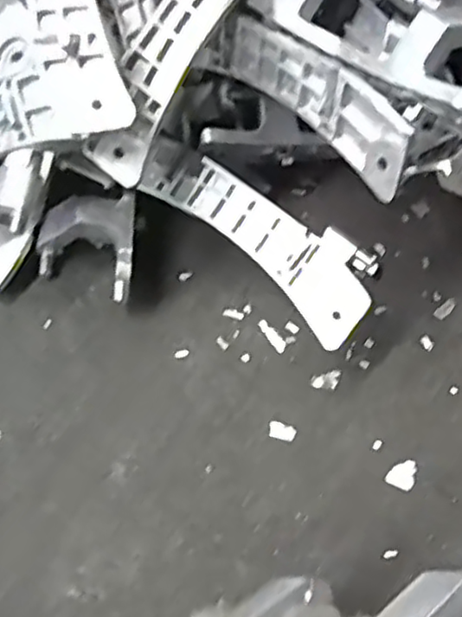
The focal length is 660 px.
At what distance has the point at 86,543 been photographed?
301 millimetres

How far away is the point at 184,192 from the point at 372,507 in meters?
0.176

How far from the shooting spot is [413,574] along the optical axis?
0.273m

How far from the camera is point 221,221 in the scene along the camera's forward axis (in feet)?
1.075

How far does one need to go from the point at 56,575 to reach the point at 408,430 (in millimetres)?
173

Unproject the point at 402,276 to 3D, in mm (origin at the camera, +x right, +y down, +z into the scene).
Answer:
(90, -16, 344)

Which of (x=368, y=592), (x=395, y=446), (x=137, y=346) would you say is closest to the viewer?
(x=368, y=592)

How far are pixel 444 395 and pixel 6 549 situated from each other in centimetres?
21.5

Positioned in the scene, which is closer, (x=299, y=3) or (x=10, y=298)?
(x=299, y=3)

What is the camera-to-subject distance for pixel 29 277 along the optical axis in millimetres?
366

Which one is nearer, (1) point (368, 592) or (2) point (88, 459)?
(1) point (368, 592)

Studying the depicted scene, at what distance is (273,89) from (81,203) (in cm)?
10.9

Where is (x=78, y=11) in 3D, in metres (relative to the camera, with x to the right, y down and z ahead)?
(-0.057, -0.113, 0.281)

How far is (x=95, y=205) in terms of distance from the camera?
1.133 ft

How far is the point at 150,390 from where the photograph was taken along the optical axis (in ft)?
1.086

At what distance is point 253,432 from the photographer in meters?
0.314

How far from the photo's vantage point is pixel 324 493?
295 mm

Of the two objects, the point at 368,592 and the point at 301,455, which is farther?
the point at 301,455

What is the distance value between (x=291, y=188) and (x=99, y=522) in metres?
0.202

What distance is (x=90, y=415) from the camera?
0.328 m

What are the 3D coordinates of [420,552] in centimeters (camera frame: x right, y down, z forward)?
(8.4, 10.8, 27.8)

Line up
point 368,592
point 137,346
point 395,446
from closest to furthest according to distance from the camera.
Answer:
1. point 368,592
2. point 395,446
3. point 137,346

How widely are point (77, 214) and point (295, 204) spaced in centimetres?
11.4
